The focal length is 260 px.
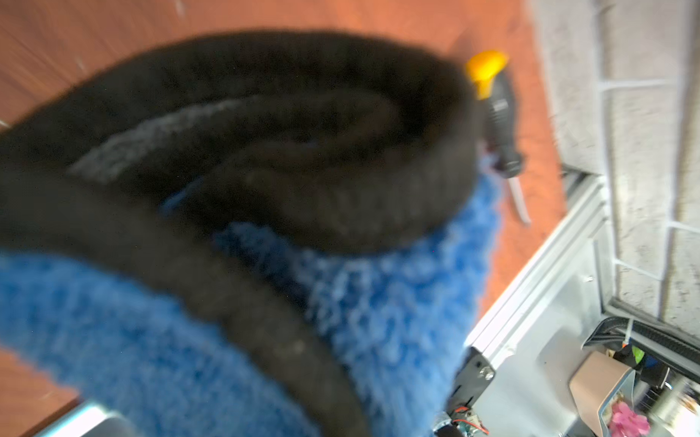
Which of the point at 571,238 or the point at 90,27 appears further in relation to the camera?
the point at 571,238

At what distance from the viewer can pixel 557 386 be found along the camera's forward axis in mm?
448

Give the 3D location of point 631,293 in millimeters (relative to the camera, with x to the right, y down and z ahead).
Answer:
(406, 101, 391)

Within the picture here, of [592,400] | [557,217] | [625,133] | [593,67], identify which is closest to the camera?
[593,67]

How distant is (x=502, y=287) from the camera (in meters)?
0.281

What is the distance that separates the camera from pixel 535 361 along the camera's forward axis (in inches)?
14.69

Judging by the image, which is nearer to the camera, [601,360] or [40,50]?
[40,50]

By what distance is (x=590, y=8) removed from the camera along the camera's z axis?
19.4 cm

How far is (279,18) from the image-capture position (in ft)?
0.353

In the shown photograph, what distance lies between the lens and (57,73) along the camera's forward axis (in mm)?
81

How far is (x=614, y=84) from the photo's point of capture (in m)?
0.222

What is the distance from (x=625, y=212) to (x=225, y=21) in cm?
42.5

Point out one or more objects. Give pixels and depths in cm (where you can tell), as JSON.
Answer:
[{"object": "cloth", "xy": [399, 305]}, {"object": "yellow-capped screwdriver", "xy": [497, 116], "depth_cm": 16.4}]

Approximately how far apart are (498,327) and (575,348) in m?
0.247

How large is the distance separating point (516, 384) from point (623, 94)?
0.338 metres

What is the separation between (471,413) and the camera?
0.295 meters

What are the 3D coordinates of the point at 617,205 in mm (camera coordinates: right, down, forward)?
(304, -14, 307)
